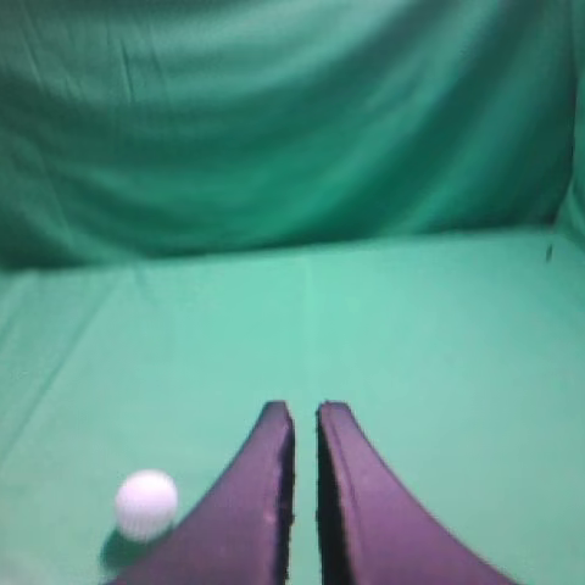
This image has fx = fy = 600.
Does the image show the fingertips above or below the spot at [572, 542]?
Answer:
above
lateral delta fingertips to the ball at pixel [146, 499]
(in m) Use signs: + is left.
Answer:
0.092
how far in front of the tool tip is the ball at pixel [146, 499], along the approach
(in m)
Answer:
0.185
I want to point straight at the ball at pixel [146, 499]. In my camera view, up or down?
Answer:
down
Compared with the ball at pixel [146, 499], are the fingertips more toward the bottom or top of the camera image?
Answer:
top
